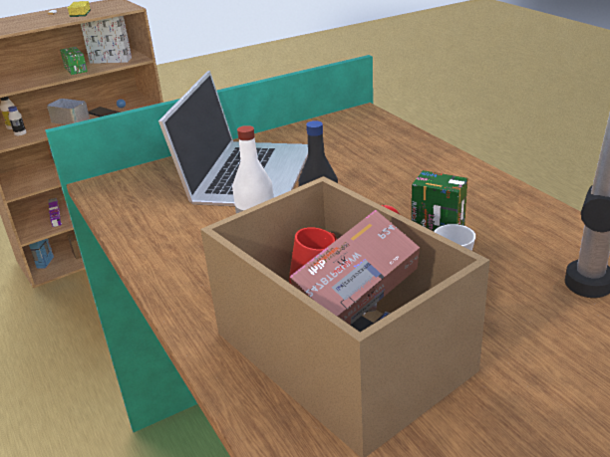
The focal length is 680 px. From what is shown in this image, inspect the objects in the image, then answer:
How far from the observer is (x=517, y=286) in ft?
4.20

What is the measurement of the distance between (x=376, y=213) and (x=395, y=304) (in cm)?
21.4

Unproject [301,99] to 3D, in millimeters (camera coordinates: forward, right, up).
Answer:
(2009, -10, 383)

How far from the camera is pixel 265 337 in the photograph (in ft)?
3.50

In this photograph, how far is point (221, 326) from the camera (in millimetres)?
1198

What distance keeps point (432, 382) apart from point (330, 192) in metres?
0.39

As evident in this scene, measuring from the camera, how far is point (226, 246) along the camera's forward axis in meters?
1.06

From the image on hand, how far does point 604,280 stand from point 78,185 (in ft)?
4.16

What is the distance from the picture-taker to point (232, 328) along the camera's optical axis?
1.16 m

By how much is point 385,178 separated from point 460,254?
705mm

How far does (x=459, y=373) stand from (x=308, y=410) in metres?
0.24

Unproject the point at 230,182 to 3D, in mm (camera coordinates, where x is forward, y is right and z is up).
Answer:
(1696, -183, 114)

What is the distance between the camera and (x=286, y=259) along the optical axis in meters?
1.24

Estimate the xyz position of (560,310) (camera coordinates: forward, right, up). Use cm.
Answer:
(121.0, 46.6, -14.9)

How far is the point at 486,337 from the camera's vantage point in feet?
3.81

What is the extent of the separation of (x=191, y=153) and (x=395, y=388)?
91.0 centimetres

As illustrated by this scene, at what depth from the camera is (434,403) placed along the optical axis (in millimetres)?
1036

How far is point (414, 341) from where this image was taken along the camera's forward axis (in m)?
0.93
